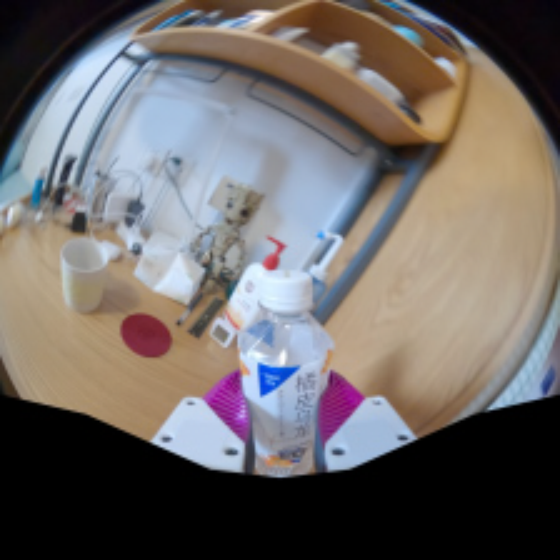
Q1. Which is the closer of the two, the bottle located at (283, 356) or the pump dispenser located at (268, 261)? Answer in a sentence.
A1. Looking at the bottle located at (283, 356) and the pump dispenser located at (268, 261), what sits nearer the lens is the bottle.

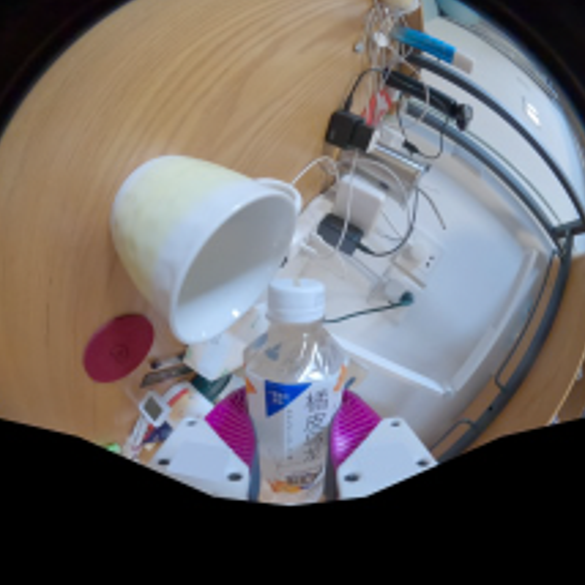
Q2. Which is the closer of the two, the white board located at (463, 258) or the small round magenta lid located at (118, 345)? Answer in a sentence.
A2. Looking at the white board located at (463, 258) and the small round magenta lid located at (118, 345), what sits nearer the lens is the small round magenta lid.

